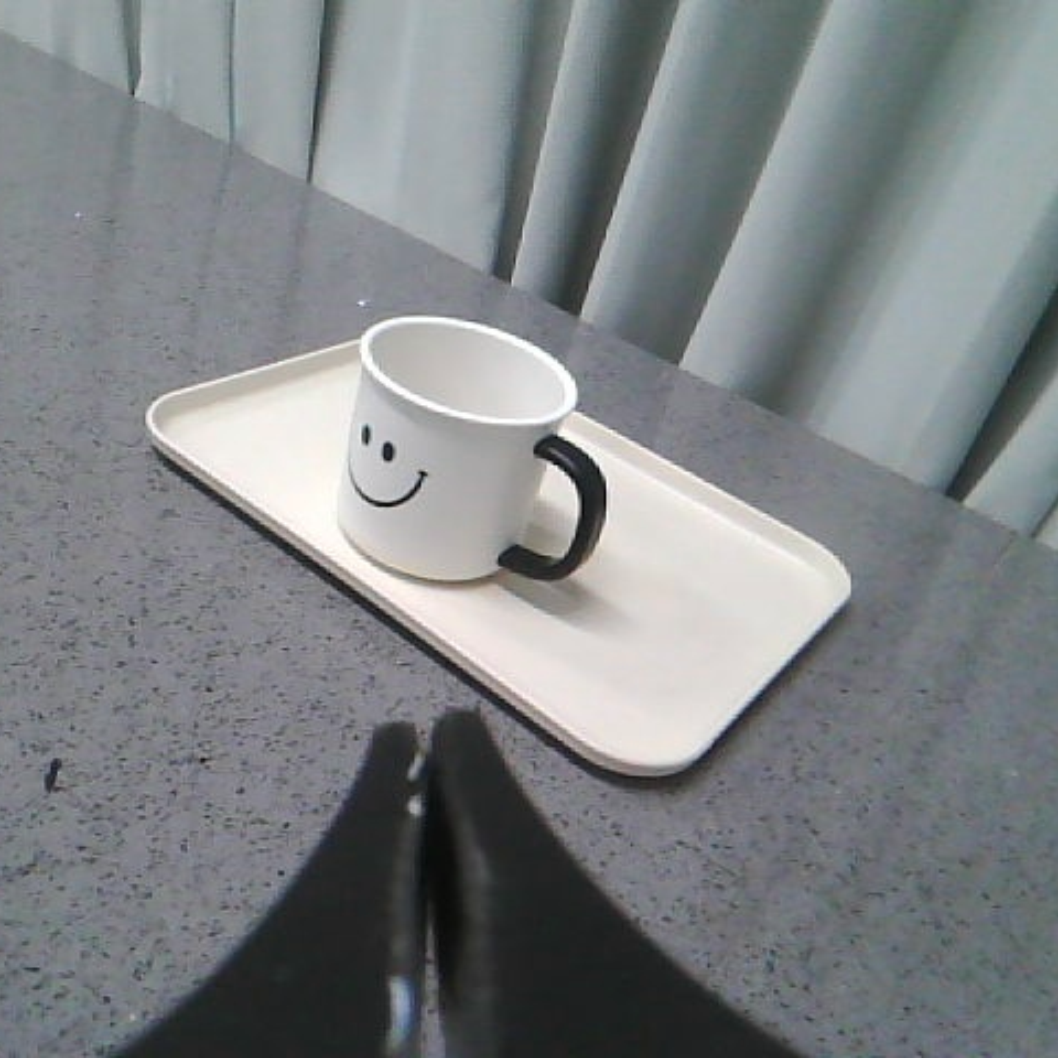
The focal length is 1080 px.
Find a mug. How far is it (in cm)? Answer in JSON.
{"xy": [424, 474], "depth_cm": 43.6}
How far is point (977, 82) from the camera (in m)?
0.60
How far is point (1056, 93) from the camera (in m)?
0.56
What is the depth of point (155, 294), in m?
0.66
